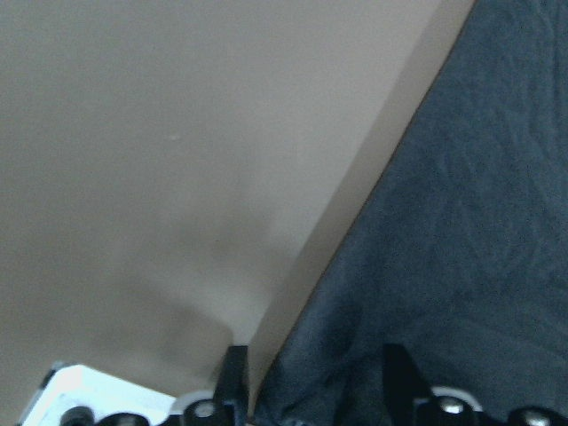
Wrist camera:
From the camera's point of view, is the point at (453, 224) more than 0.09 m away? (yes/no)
Yes
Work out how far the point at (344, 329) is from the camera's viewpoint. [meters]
About 0.184 m
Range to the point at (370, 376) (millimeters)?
About 183 mm
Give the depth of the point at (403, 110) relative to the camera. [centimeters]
About 20.2 cm
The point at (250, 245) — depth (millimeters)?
About 182 mm
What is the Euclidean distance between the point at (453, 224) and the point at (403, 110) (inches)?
About 2.4 in
